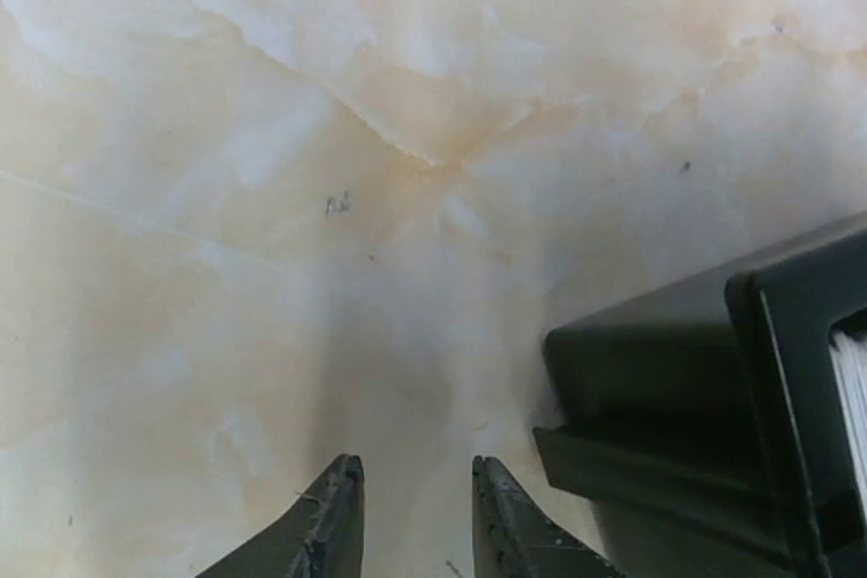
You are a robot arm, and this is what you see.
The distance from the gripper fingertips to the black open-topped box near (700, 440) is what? I estimate 5.7 cm.
